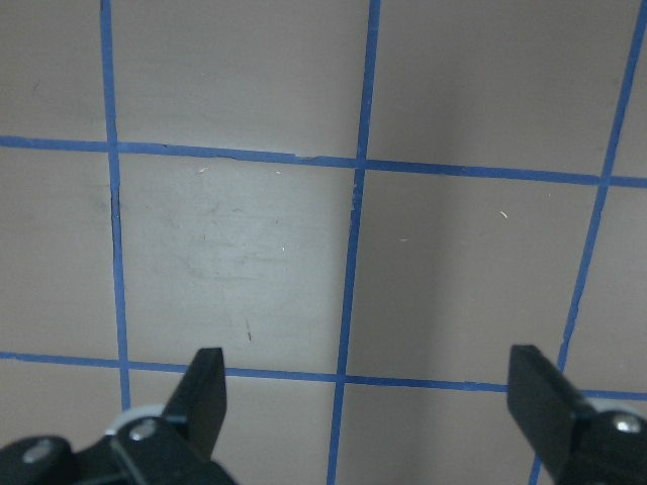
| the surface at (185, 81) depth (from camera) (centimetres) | 43.9 |
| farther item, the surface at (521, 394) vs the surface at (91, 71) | surface at (91, 71) |
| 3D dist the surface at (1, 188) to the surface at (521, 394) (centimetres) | 51.6 |
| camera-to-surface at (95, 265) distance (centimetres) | 49.0 |
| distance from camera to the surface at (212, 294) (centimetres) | 49.8 |
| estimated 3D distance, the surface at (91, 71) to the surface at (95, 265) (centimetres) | 19.2 |
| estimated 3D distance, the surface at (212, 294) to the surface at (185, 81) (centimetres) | 21.4 |
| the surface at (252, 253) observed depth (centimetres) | 48.6 |
